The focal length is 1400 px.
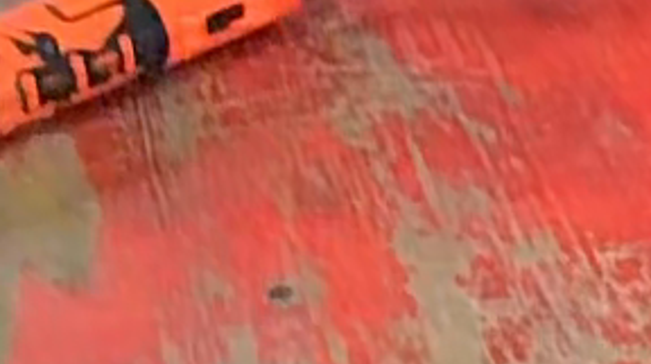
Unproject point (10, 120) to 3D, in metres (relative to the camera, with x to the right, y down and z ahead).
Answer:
(-0.111, -0.022, 0.495)

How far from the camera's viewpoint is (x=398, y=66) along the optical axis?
20.79 inches

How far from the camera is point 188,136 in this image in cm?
50.1

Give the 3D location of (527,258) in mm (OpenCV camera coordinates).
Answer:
(64, 24, 440)

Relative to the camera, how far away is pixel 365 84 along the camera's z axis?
522mm

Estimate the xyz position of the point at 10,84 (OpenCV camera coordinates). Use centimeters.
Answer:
(-11.0, -3.4, 49.2)

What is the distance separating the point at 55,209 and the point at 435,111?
0.139 meters

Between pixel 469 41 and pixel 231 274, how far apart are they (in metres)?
0.148

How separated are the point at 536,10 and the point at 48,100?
0.191 m

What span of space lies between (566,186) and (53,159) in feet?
0.593

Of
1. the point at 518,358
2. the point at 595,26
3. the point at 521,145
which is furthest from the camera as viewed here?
the point at 595,26

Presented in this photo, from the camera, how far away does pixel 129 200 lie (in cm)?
47.8

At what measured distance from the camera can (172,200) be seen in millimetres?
476

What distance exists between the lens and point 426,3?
1.832 ft

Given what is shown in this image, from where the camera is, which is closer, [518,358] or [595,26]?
[518,358]

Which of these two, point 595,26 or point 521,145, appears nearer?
point 521,145

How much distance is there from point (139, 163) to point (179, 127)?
2.2cm

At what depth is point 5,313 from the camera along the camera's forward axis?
0.435 m

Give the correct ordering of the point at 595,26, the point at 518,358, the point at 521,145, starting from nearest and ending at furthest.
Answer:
the point at 518,358 → the point at 521,145 → the point at 595,26

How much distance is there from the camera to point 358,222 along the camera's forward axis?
1.511 ft

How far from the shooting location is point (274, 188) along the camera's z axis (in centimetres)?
48.0

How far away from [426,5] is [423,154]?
0.095 m
